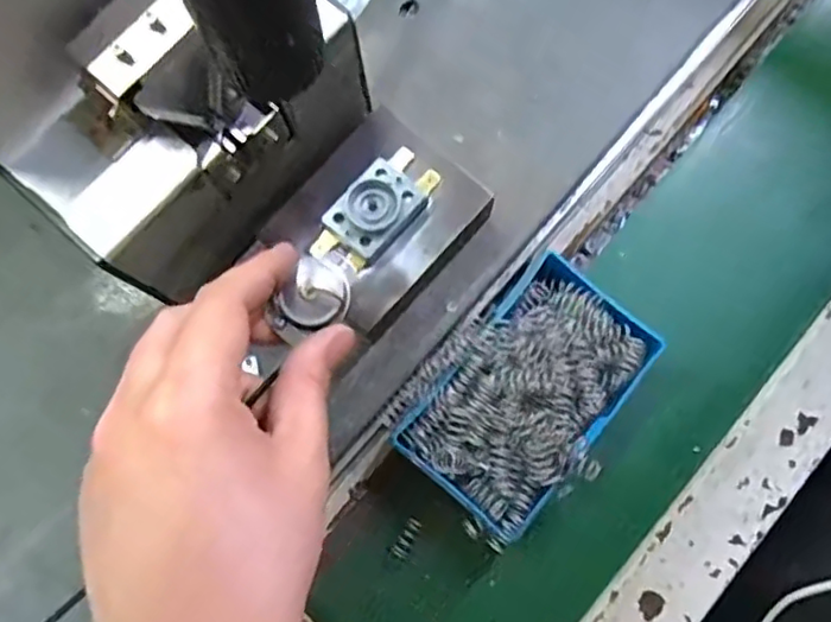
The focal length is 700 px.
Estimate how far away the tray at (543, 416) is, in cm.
31.8
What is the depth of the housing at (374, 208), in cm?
29.3
